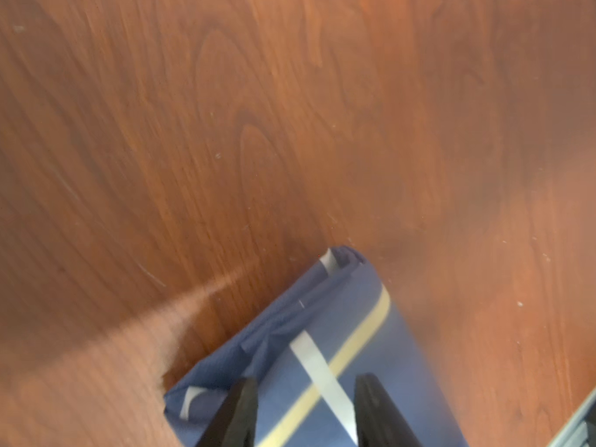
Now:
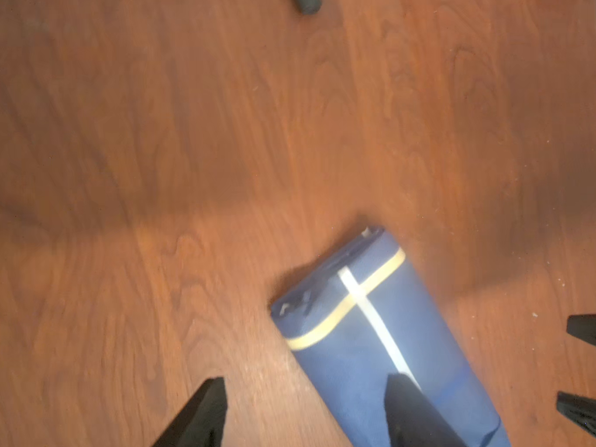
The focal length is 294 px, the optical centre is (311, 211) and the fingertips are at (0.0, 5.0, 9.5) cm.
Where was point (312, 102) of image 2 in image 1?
[166, 49]
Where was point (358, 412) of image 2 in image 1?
out of view
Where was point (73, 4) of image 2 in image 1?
out of view
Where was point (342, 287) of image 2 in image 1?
[301, 373]
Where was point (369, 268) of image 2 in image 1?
[342, 331]
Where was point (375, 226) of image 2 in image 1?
[341, 253]
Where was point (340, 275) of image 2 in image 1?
[296, 350]
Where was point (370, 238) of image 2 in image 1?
[340, 276]
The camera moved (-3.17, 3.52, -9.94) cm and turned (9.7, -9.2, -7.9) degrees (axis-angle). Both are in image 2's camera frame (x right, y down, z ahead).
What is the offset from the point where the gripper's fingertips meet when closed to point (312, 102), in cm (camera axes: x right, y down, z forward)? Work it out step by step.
Match in image 1: (166, 49)
Lens distortion: small
Without the rotation = (166, 49) rotated by (-9.7, 9.2, 7.9) degrees = (246, 103)
Parallax in x = 246 - 312 = -66 px
Pixels from centre = 246 - 311 = -65 px
Depth = (focal length × move right - pixels from centre × move ahead) / parallax = (294 × (-3.17) - (-65) × (-9.94)) / (-66) = (-931.98 - 646.1) / (-66) = -1578.08 / (-66) = 23.9 cm
Right of the camera ≈ 0.1 cm
Down from the camera ≈ -8.4 cm
From the fingertips = (right, down, depth) - fingertips = (0.1, -8.4, 23.9) - (0.0, 5.0, 9.5) = (0.1, -13.4, 14.4) cm
Would closing now pinch that exact spot? no
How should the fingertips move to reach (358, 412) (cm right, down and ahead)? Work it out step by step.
Match in image 1: out of view, so can't triangulate
Depth by eye ≈ 20.4 cm
Right of the camera ≈ 3.3 cm
Down from the camera ≈ 13.1 cm
From the fingertips = (right, down, depth) - fingertips = (3.3, 13.1, 20.4) - (0.0, 5.0, 9.5) = (3.3, 8.1, 10.9) cm
Would closing now pinch that exact spot? no
